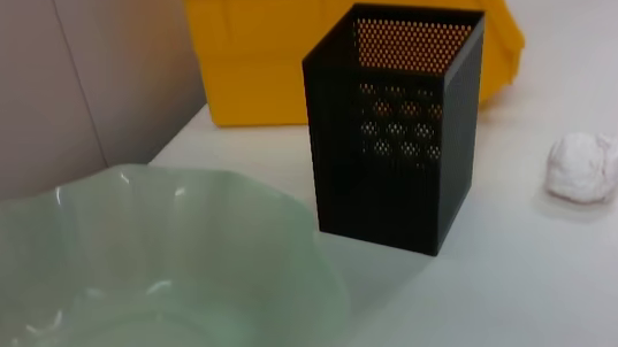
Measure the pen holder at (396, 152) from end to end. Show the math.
True size ≈ 12.9 cm
Opposite edges: (379, 244), (396, 5)
Size in the image = √((396 - 379)² + (244 - 5)²) = 240 px
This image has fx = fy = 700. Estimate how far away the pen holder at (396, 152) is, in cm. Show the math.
Distance = focal length · true size / size in the image = 700 · 12.9 / 240 = 37.6 cm
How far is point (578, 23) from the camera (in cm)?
57.3
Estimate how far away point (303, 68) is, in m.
0.345
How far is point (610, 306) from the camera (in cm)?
34.4
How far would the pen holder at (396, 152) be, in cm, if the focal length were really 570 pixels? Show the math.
Distance = focal length · true size / size in the image = 570 · 12.9 / 240 = 30.6 cm
